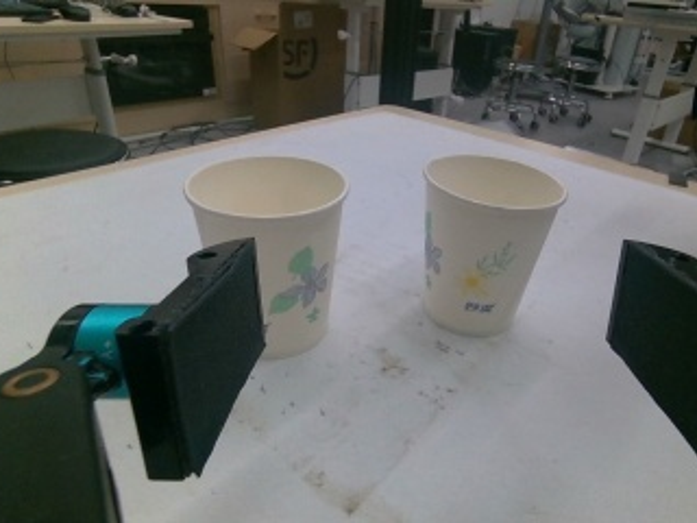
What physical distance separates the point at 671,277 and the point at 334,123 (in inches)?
21.96

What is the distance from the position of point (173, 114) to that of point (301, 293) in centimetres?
278.0

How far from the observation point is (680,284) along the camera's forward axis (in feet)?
0.252

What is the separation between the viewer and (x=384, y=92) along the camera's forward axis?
1457 millimetres

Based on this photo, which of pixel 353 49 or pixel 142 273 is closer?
pixel 142 273

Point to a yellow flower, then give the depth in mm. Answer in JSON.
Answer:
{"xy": [473, 280], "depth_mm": 229}

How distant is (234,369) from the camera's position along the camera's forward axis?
0.089 m

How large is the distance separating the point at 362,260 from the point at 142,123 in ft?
8.681

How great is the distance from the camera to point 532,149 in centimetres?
57.6

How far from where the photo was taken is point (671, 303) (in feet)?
0.256

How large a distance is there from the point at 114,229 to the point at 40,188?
10.6 centimetres

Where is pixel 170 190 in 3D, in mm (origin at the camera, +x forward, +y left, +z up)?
(403, 145, 58)

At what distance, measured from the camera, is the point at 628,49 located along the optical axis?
4294 mm

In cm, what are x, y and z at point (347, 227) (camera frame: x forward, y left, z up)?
(35.8, 0.0, 2.5)

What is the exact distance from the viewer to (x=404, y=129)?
23.63 inches

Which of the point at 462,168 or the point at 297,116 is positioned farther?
the point at 297,116

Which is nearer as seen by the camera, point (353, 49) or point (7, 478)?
point (7, 478)

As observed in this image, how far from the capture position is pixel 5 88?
5.263 ft
